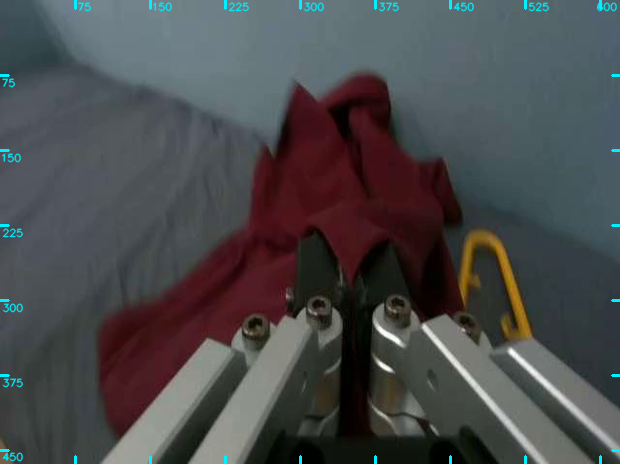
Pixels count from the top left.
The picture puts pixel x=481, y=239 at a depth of 17.2 inches.
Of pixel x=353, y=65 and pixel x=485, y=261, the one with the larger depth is pixel x=353, y=65.
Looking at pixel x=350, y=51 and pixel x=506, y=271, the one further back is pixel x=350, y=51.
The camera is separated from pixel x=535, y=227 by 18.8 inches.
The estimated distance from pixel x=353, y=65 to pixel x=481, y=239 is 10.9 inches.
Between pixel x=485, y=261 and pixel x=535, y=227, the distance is 4.7 inches.
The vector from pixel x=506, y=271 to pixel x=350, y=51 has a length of 12.8 inches.
